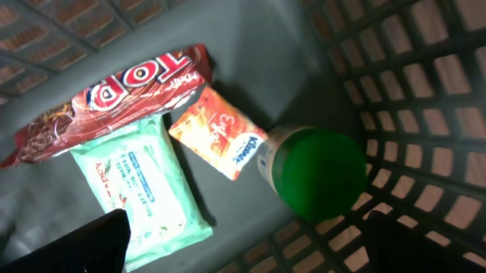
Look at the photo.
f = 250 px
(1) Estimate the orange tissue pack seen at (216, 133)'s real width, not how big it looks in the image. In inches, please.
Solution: 2.7 in.
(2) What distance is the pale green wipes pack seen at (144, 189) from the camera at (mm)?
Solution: 220 mm.
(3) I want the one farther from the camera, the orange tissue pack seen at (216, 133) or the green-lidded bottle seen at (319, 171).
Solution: The orange tissue pack.
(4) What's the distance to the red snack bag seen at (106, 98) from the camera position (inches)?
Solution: 7.9 in.
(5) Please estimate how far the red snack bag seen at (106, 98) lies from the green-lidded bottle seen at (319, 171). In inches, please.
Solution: 7.0 in.
